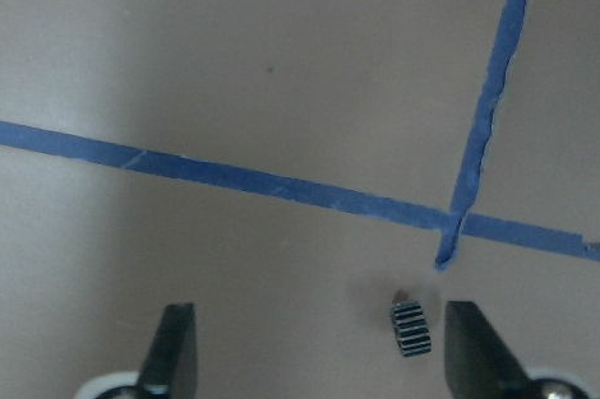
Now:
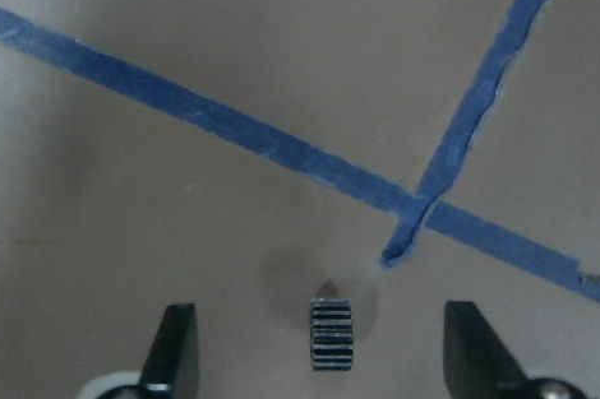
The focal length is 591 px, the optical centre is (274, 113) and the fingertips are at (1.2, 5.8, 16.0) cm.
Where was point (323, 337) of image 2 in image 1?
[406, 331]
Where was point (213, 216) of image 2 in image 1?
[304, 259]
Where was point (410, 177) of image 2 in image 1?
[443, 201]
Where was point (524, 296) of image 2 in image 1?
[547, 269]
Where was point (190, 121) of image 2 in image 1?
[275, 195]
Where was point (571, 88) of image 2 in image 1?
[545, 112]
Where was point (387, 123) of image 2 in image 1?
[417, 165]
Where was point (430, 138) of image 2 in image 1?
[451, 170]
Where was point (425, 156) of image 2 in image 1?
[450, 183]
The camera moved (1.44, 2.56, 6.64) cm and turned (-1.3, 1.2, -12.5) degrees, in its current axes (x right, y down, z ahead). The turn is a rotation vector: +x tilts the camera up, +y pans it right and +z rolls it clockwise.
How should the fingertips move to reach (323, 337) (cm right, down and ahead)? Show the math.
Match in image 1: (406, 331)
Lens distortion: small
With the camera's turn undone = (406, 331) rotated by (1.3, -1.2, 12.5) degrees = (344, 337)
Parallax in x = 344 − 323 = 21 px
Pixels from centre = 344 − 274 = 70 px
Depth = (focal length × move right − pixels from centre × move ahead) ÷ parallax = (591 × 1.44 − 70 × 6.64) ÷ 21 = (851.04 − 464.8) ÷ 21 = 386.24 ÷ 21 = 18.4 cm
Right of the camera = (x − centre x) × depth ÷ focal length = (323 − 274) × 18.4 ÷ 591 = 1.5 cm
Down from the camera = (y − centre y) × depth ÷ focal length = (337 − 113) × 18.4 ÷ 591 = 7.0 cm
From the fingertips = (right, down, depth) − fingertips = (1.5, 7.0, 18.4) − (1.2, 5.8, 16.0) = (0.3, 1.2, 2.4) cm
Between the fingers? no
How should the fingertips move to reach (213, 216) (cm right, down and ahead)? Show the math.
Match in image 1: (304, 259)
Lens distortion: small
With the camera's turn undone = (304, 259) rotated by (1.3, -1.2, 12.5) degrees = (261, 247)
Parallax in x = 261 − 213 = 48 px
Pixels from centre = 261 − 274 = -13 px
Depth = (focal length × move right − pixels from centre × move ahead) ÷ parallax = (591 × 1.44 − (-13) × 6.64) ÷ 48 = (851.04 − (-86.32)) ÷ 48 = 937.36 ÷ 48 = 19.5 cm
Right of the camera = (x − centre x) × depth ÷ focal length = (213 − 274) × 19.5 ÷ 591 = -2.0 cm
Down from the camera = (y − centre y) × depth ÷ focal length = (216 − 113) × 19.5 ÷ 591 = 3.4 cm
From the fingertips = (right, down, depth) − fingertips = (-2.0, 3.4, 19.5) − (1.2, 5.8, 16.0) = (-3.2, -2.4, 3.5) cm
Between the fingers? no
